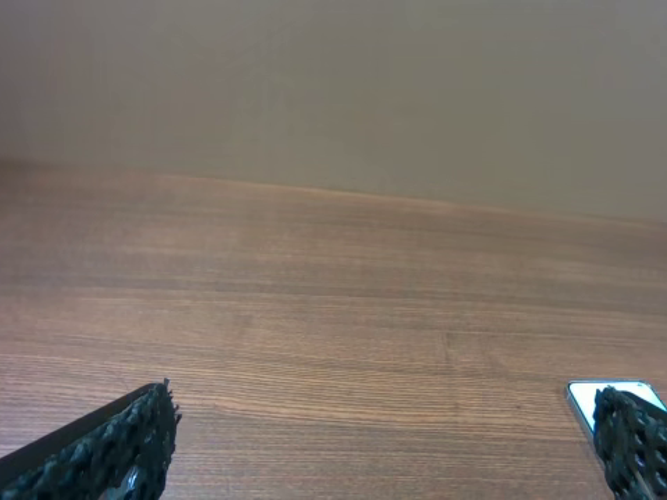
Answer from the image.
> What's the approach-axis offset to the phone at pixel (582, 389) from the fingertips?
Along the tool axis, the phone at pixel (582, 389) sits beyond the tool tip by 18.9 cm.
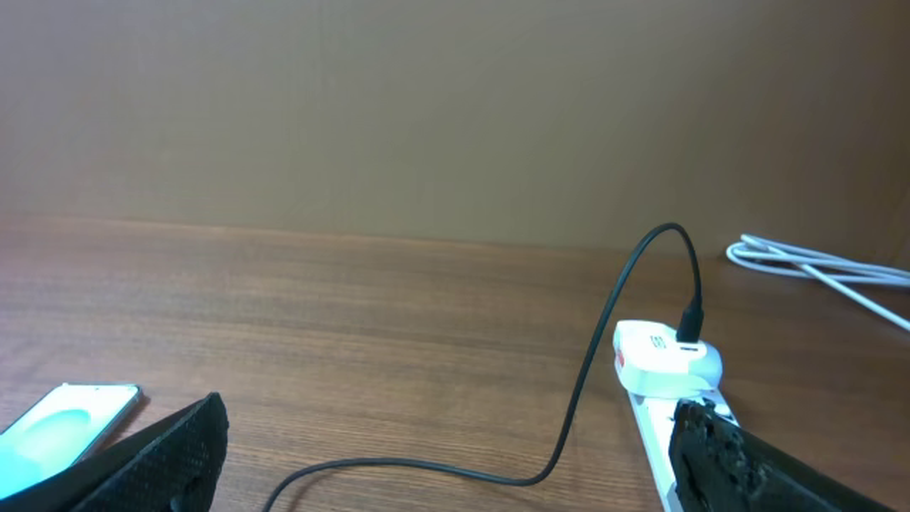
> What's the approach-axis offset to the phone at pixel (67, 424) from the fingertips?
Along the tool axis, the phone at pixel (67, 424) sits beyond the tool tip by 16.7 cm.
